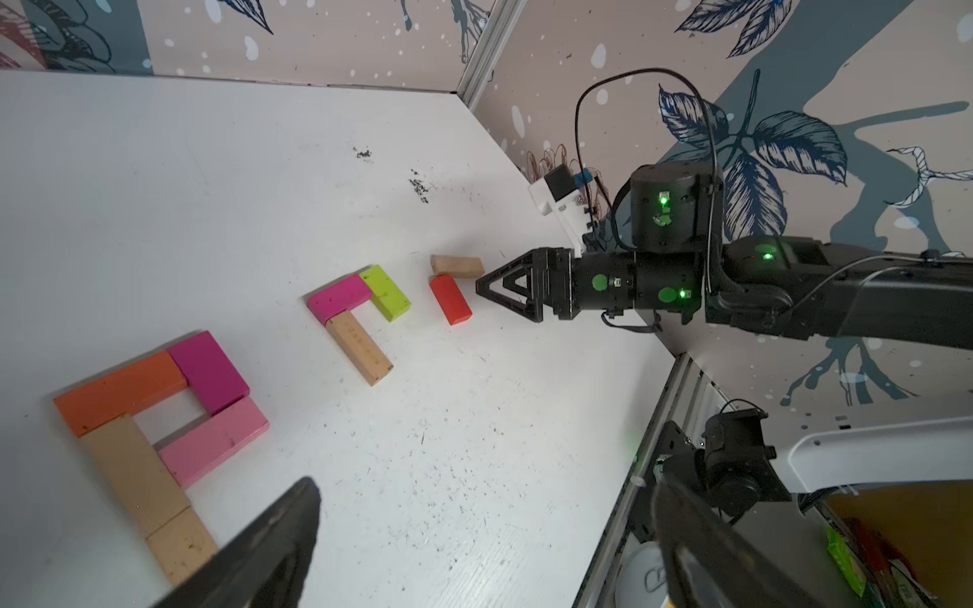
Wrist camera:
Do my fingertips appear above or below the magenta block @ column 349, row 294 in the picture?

Below.

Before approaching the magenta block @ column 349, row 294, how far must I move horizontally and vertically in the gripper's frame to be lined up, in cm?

left by 14.4 and down by 7.4

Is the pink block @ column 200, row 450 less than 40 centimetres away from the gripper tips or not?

Yes.

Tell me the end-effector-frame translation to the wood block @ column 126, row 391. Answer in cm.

left by 25.1, down by 7.5 and forward by 12.3

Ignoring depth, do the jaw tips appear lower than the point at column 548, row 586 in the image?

No.

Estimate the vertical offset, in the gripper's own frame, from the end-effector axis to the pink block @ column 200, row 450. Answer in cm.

down by 11.2

